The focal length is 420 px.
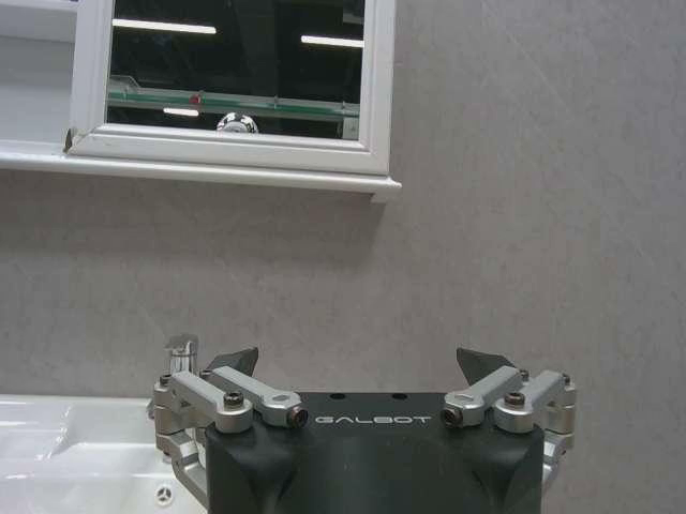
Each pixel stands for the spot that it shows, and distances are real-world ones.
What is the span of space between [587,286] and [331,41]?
617 mm

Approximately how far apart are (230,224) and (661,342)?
0.809 meters

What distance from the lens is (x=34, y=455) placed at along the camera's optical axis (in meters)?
0.619

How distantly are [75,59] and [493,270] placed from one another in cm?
74.3

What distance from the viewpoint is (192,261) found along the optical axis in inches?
27.99

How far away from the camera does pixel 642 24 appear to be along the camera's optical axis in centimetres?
76.7

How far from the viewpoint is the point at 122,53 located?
62.4 centimetres

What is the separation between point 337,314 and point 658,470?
65.3 cm

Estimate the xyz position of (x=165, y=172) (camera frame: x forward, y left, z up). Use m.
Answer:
(0.598, 0.245, 0.128)

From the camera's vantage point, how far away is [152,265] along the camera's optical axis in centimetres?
70.7

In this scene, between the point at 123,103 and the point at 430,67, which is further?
the point at 430,67

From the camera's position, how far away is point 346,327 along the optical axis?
0.726m

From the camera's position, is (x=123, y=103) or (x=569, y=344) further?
(x=569, y=344)

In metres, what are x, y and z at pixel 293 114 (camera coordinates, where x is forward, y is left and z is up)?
(0.653, 0.067, 0.233)

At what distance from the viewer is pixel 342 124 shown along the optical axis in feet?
2.129

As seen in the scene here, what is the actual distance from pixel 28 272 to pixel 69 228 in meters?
0.099

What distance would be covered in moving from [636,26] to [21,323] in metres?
1.217

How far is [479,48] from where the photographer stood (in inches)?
29.46

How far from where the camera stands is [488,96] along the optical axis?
0.748 metres

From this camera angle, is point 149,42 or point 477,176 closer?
point 149,42

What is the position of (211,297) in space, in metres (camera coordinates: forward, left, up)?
(0.712, 0.212, -0.060)
